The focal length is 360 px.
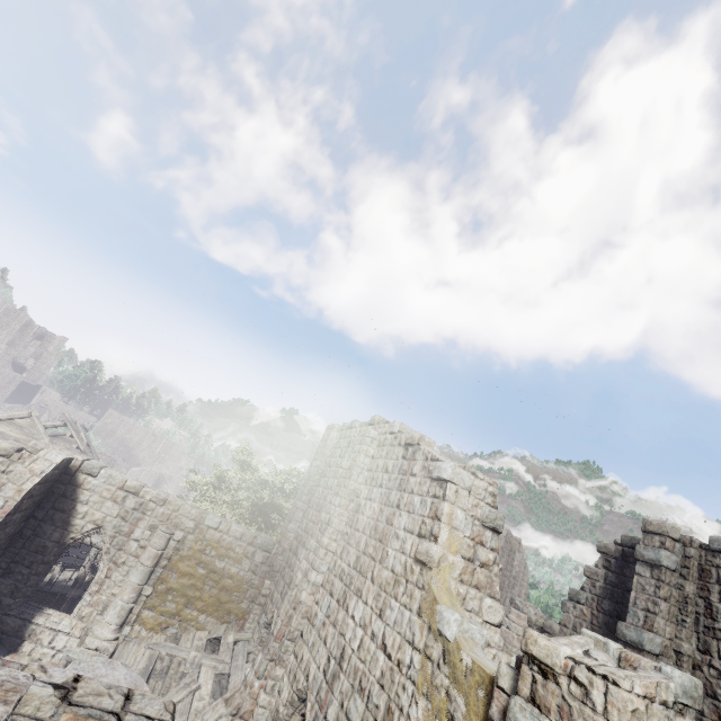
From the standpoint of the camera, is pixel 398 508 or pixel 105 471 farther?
pixel 105 471

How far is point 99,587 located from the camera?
1338 centimetres

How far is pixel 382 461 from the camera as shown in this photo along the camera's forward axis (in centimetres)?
1228

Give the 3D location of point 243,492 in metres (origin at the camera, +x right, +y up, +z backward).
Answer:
(-8.38, -9.51, -25.91)

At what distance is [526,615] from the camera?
1465 centimetres

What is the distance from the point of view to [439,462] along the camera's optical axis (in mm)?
9312

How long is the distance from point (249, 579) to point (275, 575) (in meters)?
1.07

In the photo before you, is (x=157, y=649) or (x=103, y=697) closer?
(x=103, y=697)

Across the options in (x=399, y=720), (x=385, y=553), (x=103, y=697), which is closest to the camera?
(x=103, y=697)

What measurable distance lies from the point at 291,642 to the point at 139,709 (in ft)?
31.7

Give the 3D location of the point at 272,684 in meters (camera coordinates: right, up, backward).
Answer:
(-2.57, -9.40, -10.46)

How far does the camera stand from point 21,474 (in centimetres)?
1160

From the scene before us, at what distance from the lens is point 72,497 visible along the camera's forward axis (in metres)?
13.7

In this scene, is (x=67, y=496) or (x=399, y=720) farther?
(x=67, y=496)

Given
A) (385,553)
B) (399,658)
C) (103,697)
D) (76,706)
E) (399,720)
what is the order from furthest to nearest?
1. (385,553)
2. (399,658)
3. (399,720)
4. (103,697)
5. (76,706)

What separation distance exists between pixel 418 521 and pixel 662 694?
5273 mm

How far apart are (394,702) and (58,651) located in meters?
13.2

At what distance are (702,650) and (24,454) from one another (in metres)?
23.0

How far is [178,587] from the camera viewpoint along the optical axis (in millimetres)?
14305

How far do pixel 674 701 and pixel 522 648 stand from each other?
1.57 metres

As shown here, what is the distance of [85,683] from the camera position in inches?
120

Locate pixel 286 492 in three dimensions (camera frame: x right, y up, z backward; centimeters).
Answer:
(-493, -885, -2411)

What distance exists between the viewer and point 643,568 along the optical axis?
1149 centimetres
